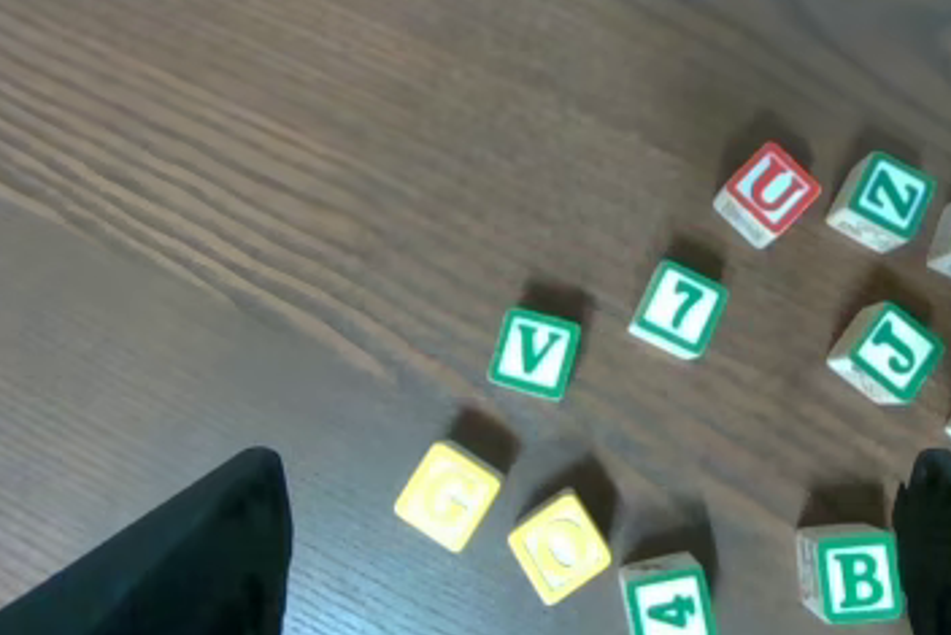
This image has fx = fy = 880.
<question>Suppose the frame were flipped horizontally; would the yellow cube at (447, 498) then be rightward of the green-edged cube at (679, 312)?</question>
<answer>Yes.</answer>
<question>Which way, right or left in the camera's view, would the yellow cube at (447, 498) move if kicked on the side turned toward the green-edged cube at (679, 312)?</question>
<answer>Left.</answer>
